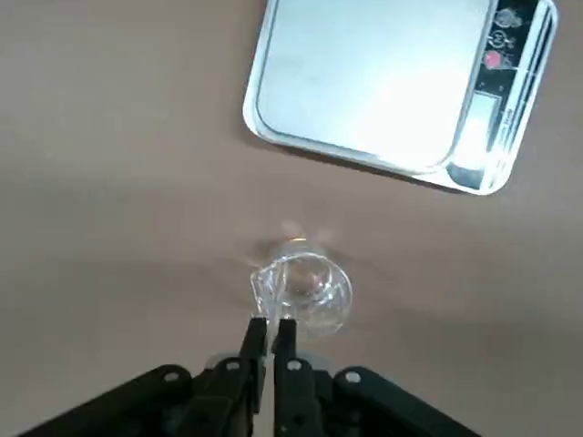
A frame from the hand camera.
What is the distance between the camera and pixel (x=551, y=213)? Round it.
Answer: 29 centimetres.
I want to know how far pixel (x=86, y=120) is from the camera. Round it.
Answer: 27 centimetres.
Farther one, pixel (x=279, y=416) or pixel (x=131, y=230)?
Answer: Pixel (x=131, y=230).
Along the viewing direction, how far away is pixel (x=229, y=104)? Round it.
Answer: 27 centimetres.
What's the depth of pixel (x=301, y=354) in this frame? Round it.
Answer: 30 centimetres.
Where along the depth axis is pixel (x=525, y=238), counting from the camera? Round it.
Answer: 29 centimetres.
